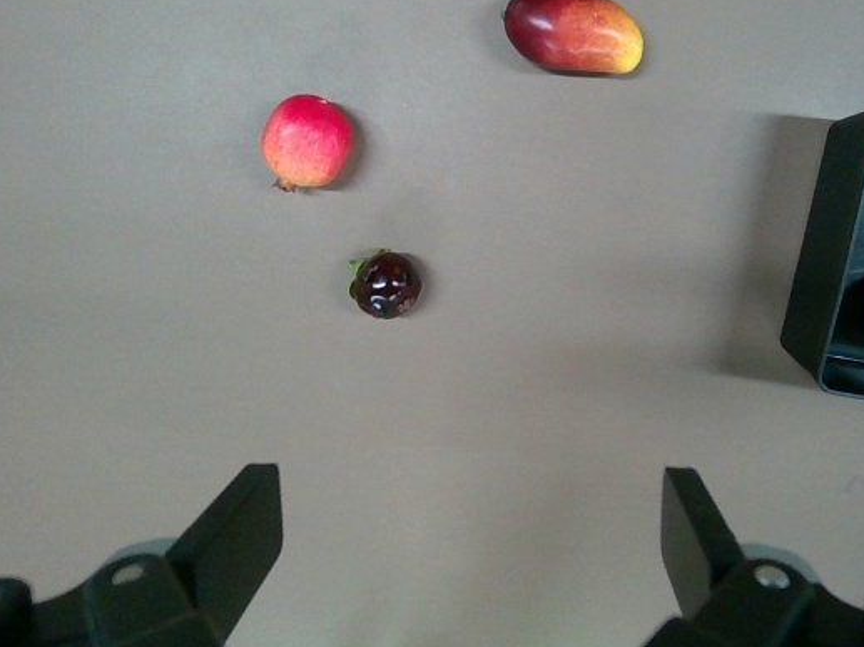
### How far to the left or right of where the gripper is pointing is the red fruit located at (308, 136) in mm? A rough figure will do.
left: 159 millimetres

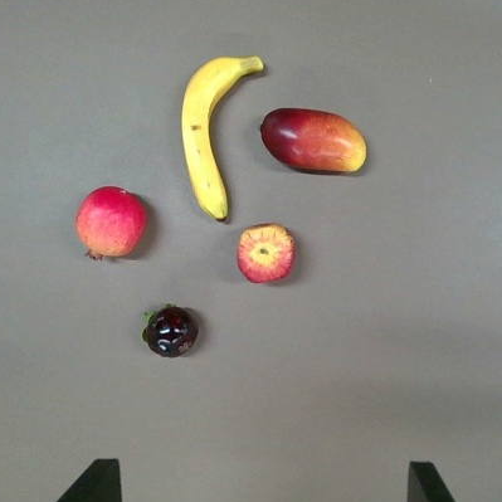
### How far to the left or right of where the gripper is pointing is the small dark fruit located at (171, 327) in mm? A rough figure will do.
left: 132 millimetres

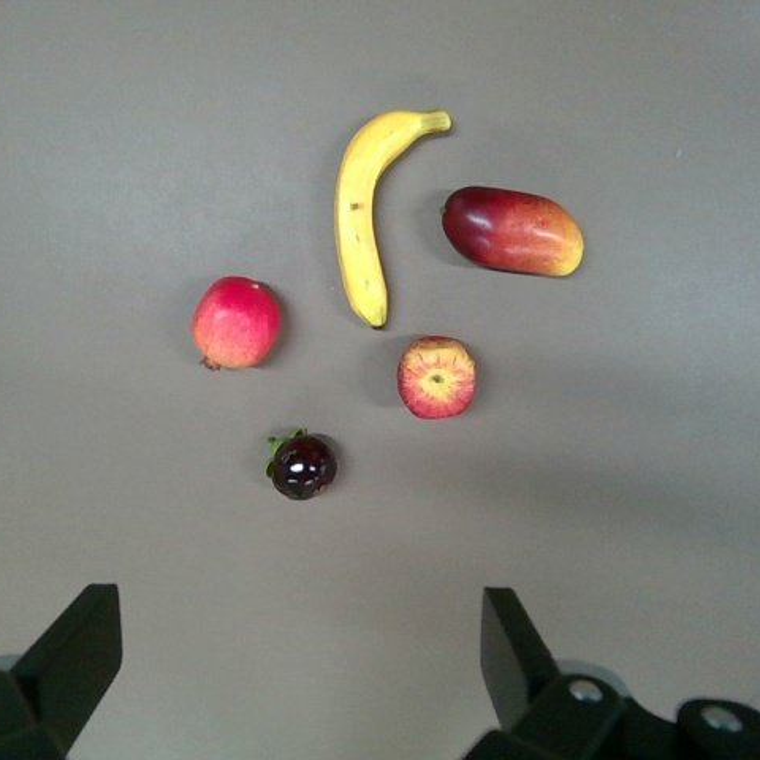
### How far to the left or right of where the gripper is pointing is the red fruit located at (236, 317) in mm? A rough figure will do.
left: 76 millimetres

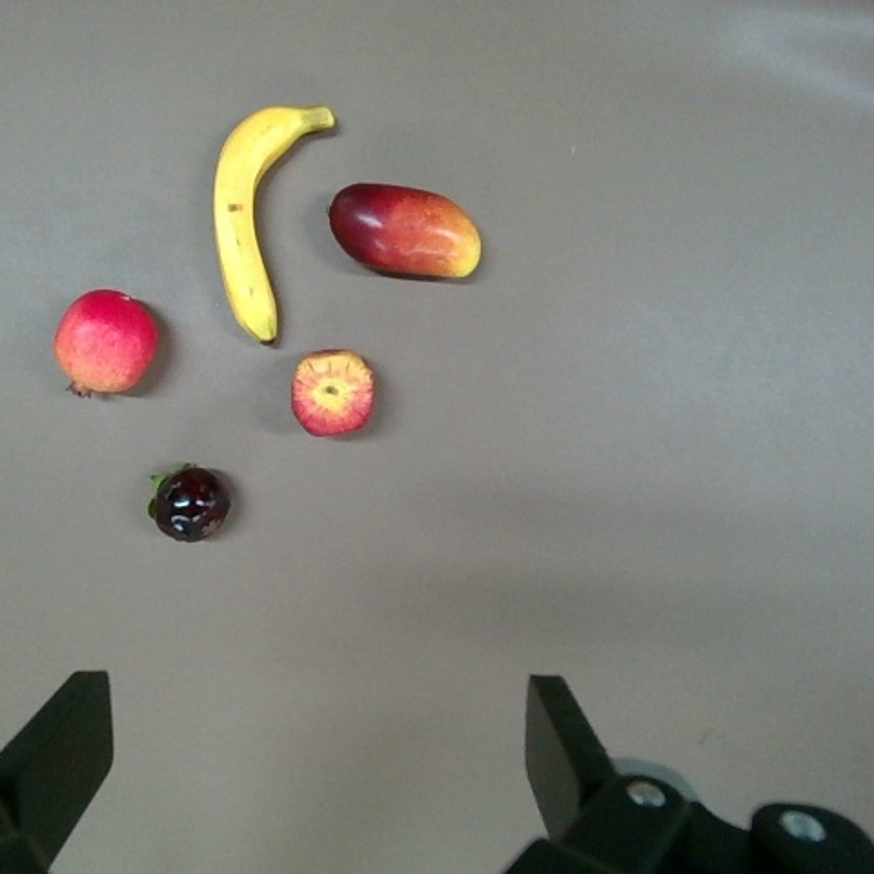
### How far to the left or right of where the gripper is pointing is the small dark fruit located at (188, 508) in mm? A rough figure will do.
left: 127 millimetres

